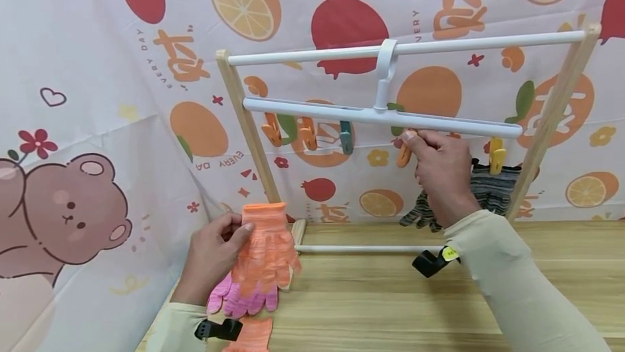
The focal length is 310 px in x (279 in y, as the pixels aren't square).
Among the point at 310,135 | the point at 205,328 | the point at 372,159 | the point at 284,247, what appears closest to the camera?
the point at 205,328

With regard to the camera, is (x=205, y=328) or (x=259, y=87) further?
(x=259, y=87)

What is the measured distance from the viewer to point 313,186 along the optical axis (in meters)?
0.688

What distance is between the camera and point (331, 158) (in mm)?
630

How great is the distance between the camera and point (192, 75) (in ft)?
1.834

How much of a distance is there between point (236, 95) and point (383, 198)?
15.98 inches

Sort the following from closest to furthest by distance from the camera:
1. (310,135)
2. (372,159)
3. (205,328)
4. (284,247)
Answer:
(205,328) < (310,135) < (284,247) < (372,159)

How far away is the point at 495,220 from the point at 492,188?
0.165 meters

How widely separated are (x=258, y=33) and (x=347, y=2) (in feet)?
0.462

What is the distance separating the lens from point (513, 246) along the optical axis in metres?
0.302

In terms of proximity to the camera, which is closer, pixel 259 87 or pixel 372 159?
pixel 259 87

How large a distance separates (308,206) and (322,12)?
0.432 m

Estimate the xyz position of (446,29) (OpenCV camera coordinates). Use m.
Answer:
(0.196, -0.237, 0.465)

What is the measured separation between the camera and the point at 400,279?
1.945ft

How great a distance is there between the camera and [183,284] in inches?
15.48

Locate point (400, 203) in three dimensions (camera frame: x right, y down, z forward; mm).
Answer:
(205, 71, 712)

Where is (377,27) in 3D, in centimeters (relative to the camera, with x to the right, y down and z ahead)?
(9.6, -23.8, 47.0)

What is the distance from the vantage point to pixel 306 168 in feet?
2.143

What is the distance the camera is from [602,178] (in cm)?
61.3

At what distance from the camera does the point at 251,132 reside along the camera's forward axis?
0.478 m

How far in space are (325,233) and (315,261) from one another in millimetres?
111

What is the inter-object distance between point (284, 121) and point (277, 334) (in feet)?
1.365
